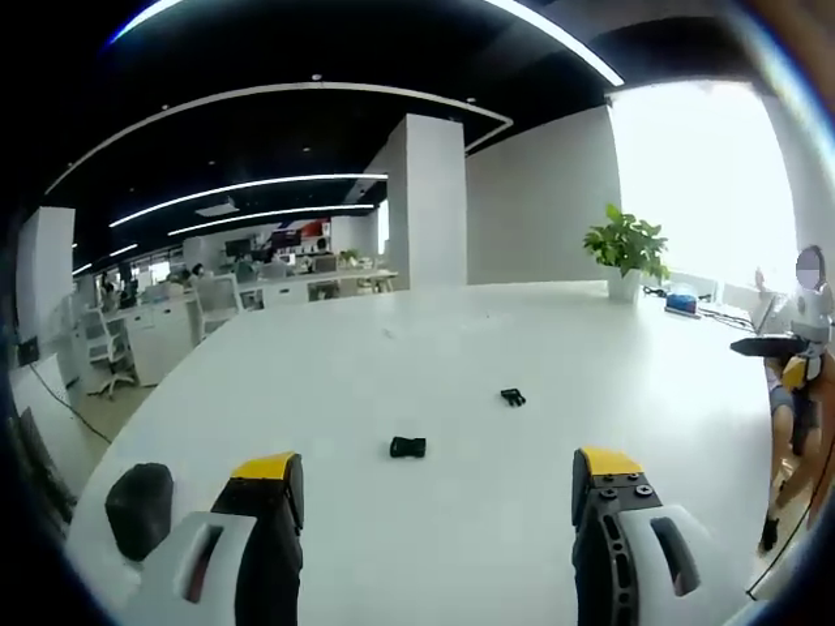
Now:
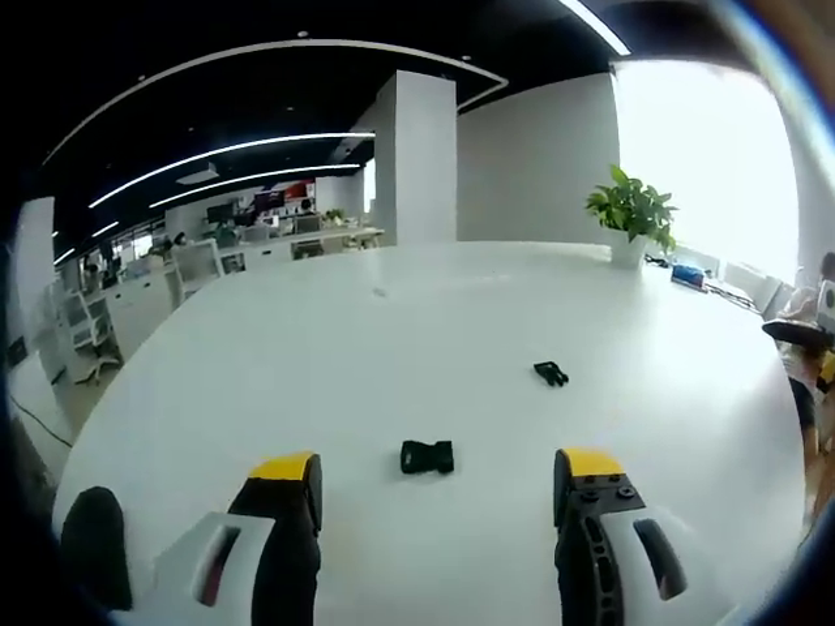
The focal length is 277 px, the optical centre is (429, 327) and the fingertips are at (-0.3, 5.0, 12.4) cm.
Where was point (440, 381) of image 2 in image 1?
[426, 400]
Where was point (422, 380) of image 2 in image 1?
[413, 399]
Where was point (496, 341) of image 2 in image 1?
[477, 372]
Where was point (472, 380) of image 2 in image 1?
[451, 400]
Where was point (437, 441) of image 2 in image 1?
[415, 438]
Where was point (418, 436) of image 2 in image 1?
[403, 435]
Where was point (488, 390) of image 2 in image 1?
[461, 408]
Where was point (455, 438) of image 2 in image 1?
[429, 437]
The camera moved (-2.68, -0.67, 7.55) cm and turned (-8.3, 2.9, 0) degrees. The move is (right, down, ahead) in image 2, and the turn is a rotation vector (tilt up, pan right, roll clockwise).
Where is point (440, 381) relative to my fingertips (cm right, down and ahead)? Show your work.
In image 1: (426, 400)
Lens distortion: small
With the camera's turn undone = (426, 400) rotated by (8.3, -2.9, 0) degrees = (412, 358)
Shift in x = 412 - 440 = -28 px
Pixels from centre = 412 - 429 = -17 px
Depth = (focal length * move right - pixels from centre * move ahead) / shift = (277 * (-2.68) - (-17) * 7.55) / (-28) = (-742.36 - (-128.35)) / (-28) = -614.01 / (-28) = 21.9 cm
Right of the camera = (x - centre x) * depth / focal length = (440 - 429) * 21.9 / 277 = 0.9 cm
Down from the camera = (y - centre y) * depth / focal length = (381 - 327) * 21.9 / 277 = 4.3 cm
From the fingertips = (right, down, depth) - fingertips = (0.9, 4.3, 21.9) - (-0.3, 5.0, 12.4) = (1.2, -0.7, 9.5) cm
Is that point where the fingertips would close? no
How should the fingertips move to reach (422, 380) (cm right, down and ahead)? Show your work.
In image 1: (413, 399)
Lens distortion: small
With the camera's turn undone = (413, 399) rotated by (8.3, -2.9, 0) degrees = (399, 358)
Shift in x = 399 - 422 = -23 px
Pixels from centre = 399 - 429 = -30 px
Depth = (focal length * move right - pixels from centre * move ahead) / shift = (277 * (-2.68) - (-30) * 7.55) / (-23) = (-742.36 - (-226.5)) / (-23) = -515.86 / (-23) = 22.4 cm
Right of the camera = (x - centre x) * depth / focal length = (422 - 429) * 22.4 / 277 = -0.6 cm
Down from the camera = (y - centre y) * depth / focal length = (380 - 327) * 22.4 / 277 = 4.3 cm
From the fingertips = (right, down, depth) - fingertips = (-0.6, 4.3, 22.4) - (-0.3, 5.0, 12.4) = (-0.3, -0.7, 10.0) cm
Is that point where the fingertips would close? no
